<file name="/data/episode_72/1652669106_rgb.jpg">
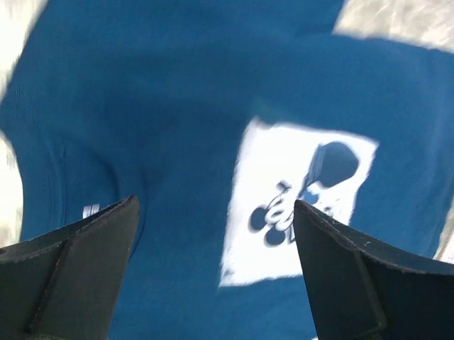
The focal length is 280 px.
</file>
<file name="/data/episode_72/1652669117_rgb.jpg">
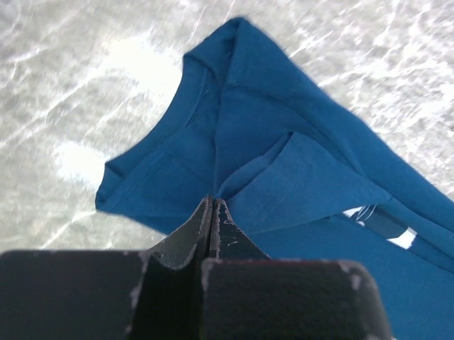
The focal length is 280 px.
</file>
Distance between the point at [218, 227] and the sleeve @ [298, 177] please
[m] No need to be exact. 0.22
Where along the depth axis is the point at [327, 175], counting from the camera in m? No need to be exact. 0.31
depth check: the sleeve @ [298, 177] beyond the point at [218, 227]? yes
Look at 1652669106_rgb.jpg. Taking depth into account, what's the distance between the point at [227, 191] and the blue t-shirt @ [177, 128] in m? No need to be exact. 0.08
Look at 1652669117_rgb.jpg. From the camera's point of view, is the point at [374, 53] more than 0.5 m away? no
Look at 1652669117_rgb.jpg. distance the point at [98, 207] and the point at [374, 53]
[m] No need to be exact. 0.34
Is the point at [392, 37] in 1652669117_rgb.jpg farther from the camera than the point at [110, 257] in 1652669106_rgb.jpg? yes
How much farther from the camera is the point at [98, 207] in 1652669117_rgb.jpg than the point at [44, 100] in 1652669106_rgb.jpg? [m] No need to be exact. 0.10
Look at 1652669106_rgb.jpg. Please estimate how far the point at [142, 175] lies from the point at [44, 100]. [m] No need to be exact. 0.08
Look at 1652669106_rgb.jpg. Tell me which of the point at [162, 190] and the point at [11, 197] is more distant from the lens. point at [162, 190]
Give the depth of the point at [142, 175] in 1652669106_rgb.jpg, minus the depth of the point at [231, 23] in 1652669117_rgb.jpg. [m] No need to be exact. -0.05
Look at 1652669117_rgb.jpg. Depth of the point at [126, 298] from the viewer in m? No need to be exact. 0.03
